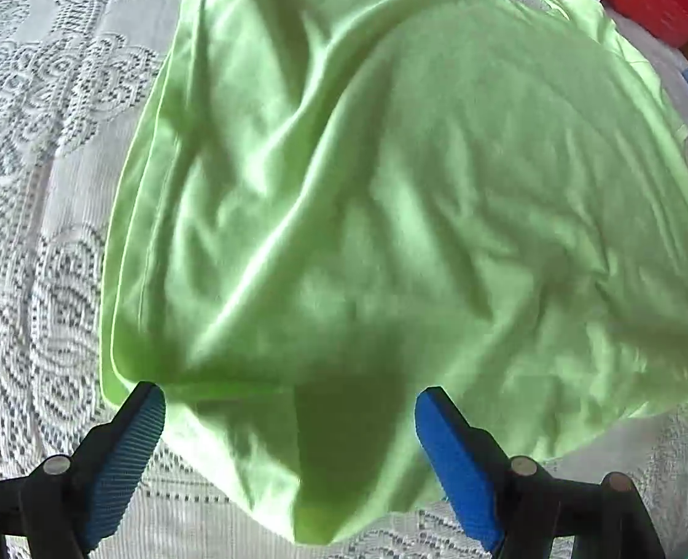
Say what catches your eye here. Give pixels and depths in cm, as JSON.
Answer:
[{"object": "rumpled shirt", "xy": [380, 192], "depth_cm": 16.1}]

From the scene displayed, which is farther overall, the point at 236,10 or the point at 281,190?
the point at 236,10

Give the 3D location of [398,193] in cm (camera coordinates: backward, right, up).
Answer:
(-16.3, 2.5, 3.8)

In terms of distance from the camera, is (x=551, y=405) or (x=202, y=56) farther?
(x=202, y=56)

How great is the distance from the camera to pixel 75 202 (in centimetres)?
14.1

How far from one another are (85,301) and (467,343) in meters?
0.160

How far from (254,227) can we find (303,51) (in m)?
0.112

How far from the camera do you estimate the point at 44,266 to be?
0.427 ft

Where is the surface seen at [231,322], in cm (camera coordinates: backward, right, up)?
(-13.4, -4.1, -1.6)

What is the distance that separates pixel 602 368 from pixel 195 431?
184 mm

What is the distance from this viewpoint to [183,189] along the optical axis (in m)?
0.145

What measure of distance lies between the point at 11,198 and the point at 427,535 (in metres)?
0.256

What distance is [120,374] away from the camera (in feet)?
0.388

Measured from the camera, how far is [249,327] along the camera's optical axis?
0.135m

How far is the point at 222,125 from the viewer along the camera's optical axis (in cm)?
15.8

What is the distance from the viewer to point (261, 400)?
129mm

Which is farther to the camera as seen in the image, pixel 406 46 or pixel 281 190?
pixel 406 46

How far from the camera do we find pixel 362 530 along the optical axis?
12.6 centimetres
